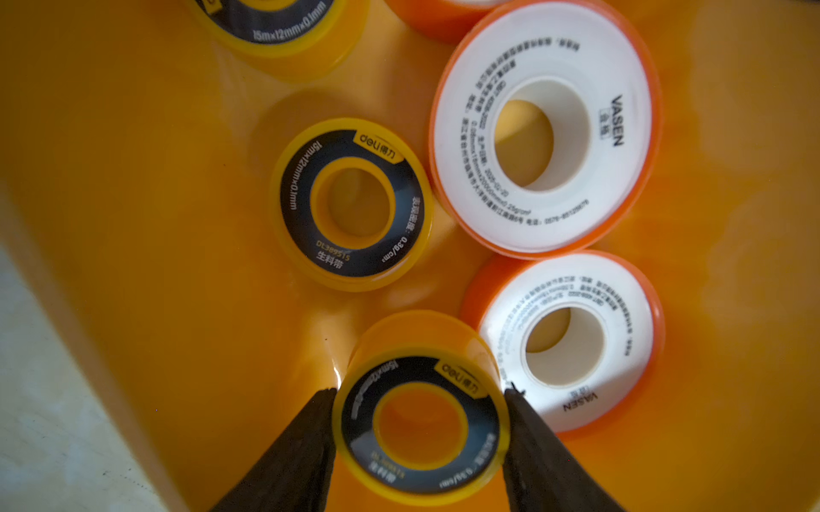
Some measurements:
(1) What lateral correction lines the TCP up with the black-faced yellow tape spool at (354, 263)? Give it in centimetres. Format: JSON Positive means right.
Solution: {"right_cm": -1.9}
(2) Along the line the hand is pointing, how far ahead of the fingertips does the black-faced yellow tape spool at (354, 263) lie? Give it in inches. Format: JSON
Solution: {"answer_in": 0.8}
